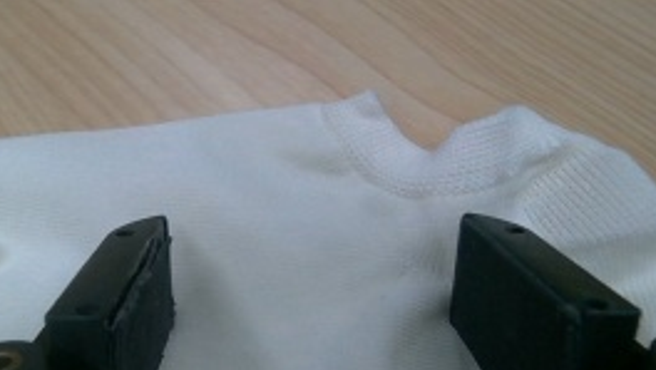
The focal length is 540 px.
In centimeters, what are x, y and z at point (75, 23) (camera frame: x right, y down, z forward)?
(-6.9, -4.4, 14.3)

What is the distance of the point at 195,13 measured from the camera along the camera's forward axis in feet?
0.49

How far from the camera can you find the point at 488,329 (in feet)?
0.27

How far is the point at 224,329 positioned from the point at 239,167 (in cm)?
3.2

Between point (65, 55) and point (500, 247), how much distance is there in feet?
0.39

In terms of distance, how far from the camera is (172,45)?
14.1 centimetres

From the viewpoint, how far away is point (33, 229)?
9.4 cm

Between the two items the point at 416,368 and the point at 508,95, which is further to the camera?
the point at 508,95

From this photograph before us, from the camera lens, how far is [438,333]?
3.69 inches

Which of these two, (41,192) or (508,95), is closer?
(41,192)

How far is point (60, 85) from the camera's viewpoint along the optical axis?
0.433 ft

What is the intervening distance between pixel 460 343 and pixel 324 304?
0.02 metres

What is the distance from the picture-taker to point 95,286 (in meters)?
0.07

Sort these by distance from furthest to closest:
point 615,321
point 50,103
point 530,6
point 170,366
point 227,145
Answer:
1. point 530,6
2. point 50,103
3. point 227,145
4. point 170,366
5. point 615,321

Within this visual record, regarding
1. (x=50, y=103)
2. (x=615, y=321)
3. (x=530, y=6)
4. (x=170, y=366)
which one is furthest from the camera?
(x=530, y=6)

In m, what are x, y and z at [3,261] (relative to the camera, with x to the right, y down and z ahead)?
(-0.059, 0.014, 0.092)

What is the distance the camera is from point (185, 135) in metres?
0.11

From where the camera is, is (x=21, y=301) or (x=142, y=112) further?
(x=142, y=112)

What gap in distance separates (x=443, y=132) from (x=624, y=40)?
0.06 meters

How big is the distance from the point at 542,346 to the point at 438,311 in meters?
0.03

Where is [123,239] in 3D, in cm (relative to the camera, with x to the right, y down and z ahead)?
(-3.2, 0.8, 8.0)

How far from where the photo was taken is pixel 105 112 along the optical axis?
129 mm
